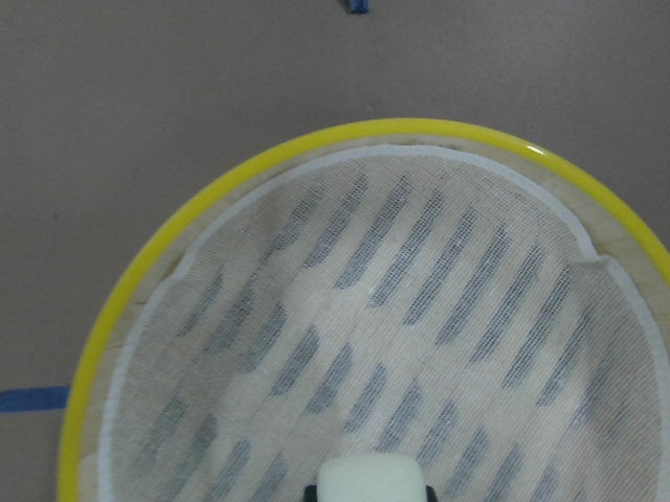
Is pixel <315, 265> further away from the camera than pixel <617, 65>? Nope.
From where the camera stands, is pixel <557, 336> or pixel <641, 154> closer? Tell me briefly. Pixel <557, 336>, I think.
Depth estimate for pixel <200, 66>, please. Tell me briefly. Close to 9.1 inches.
